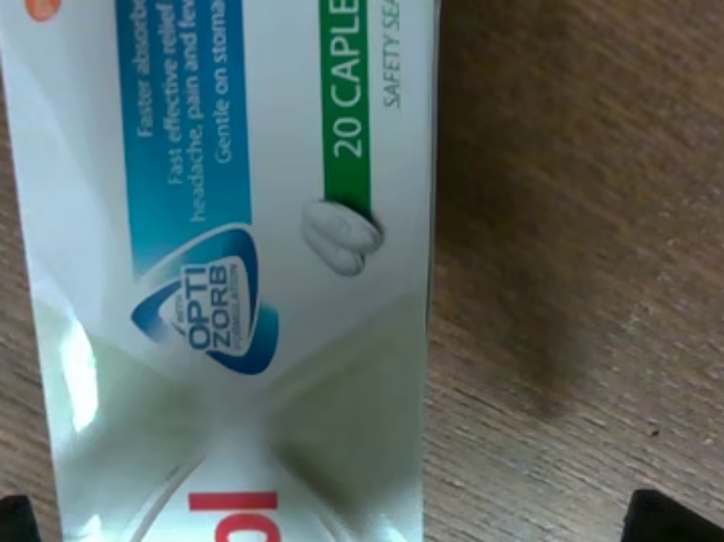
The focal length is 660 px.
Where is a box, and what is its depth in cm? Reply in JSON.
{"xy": [216, 57], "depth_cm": 7.1}
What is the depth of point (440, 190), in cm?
10.5
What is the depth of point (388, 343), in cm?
7.9
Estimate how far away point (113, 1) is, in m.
0.070
